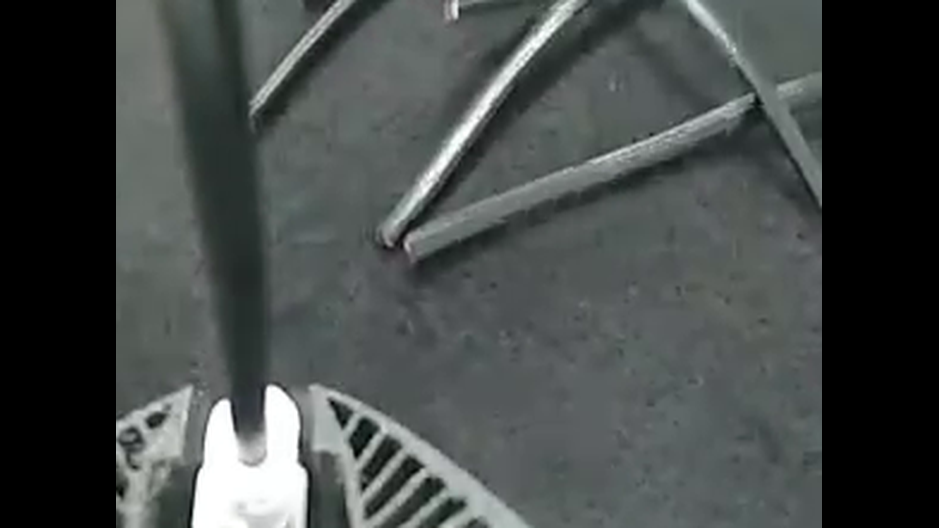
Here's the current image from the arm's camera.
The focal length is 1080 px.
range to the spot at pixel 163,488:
4.3 inches.
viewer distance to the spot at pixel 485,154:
8.5 inches.
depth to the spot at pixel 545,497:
7.0 inches.
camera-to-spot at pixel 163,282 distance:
7.7 inches.
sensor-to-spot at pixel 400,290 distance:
7.8 inches.
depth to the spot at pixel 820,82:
8.9 inches.
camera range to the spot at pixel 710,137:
8.7 inches.
